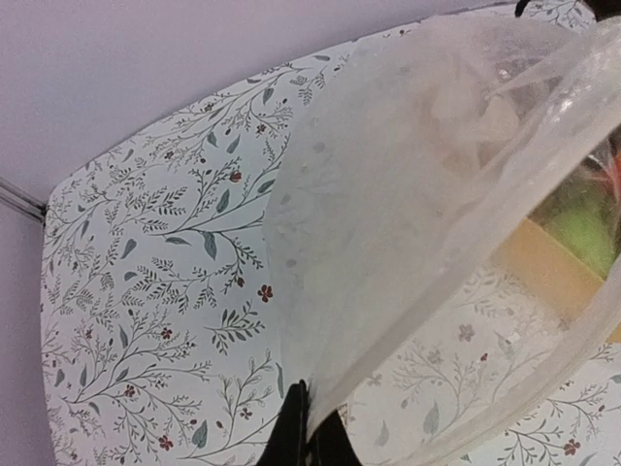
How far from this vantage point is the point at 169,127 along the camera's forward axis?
464 mm

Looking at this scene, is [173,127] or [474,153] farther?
[173,127]

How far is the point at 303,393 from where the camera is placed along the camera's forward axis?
8.4cm

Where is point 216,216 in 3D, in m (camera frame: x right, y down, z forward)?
(-0.106, -0.015, 0.378)

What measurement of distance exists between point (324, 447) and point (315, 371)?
23.7 centimetres

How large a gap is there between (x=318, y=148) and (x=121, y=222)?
0.952ft

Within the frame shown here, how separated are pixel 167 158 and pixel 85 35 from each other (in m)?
0.217

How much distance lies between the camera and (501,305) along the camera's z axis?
26.5cm

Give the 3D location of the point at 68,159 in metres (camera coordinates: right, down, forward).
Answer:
(-0.424, -0.123, 0.474)

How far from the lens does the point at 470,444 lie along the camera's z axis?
0.226m

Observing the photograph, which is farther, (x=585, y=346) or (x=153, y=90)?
(x=153, y=90)

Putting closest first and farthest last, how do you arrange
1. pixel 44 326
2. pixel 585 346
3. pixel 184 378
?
pixel 585 346 < pixel 184 378 < pixel 44 326

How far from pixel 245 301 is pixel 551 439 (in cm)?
33.7

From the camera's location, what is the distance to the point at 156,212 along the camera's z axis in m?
0.405

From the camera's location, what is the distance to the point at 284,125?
1.329 feet

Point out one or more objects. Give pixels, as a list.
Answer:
- dotted clear bag [388,194]

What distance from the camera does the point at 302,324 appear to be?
0.306 meters

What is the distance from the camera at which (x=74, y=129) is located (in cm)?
43.0
